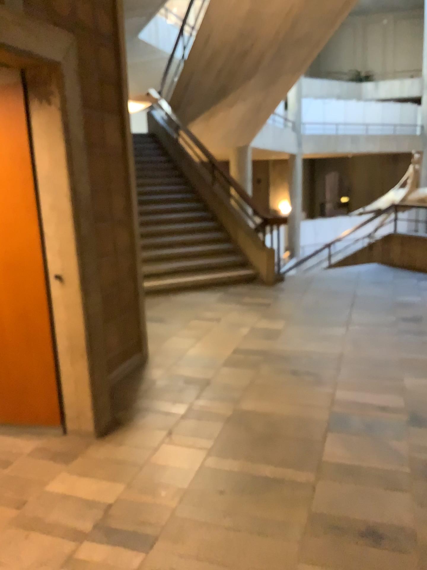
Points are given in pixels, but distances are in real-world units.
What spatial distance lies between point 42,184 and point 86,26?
119 centimetres

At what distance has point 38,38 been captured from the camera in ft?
7.49

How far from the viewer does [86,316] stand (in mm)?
2715

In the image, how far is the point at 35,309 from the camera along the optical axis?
279cm

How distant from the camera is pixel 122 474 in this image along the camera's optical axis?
2.52 metres

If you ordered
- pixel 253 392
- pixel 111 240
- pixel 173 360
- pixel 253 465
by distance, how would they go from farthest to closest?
1. pixel 173 360
2. pixel 111 240
3. pixel 253 392
4. pixel 253 465

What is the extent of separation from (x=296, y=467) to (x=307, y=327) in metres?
2.29

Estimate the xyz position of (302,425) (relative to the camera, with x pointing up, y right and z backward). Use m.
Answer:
(-0.88, 0.54, -2.91)

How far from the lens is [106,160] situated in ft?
11.3

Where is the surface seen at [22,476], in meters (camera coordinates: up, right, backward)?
(-1.04, -1.00, -2.54)

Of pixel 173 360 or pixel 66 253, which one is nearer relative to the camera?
pixel 66 253

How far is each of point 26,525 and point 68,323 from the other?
3.41 ft

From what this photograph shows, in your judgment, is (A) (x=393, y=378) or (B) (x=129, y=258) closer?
(A) (x=393, y=378)

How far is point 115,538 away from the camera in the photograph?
2068 mm

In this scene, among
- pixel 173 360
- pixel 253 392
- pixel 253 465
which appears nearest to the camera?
pixel 253 465

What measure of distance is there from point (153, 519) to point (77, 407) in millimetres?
935

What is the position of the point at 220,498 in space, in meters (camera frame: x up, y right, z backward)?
(-1.04, 0.04, -2.29)

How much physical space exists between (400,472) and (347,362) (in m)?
1.40

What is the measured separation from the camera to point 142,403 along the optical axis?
3.30 meters

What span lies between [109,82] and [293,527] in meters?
3.02

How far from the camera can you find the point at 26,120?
2527mm

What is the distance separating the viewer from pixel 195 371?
3.76 metres

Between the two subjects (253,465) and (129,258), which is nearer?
(253,465)
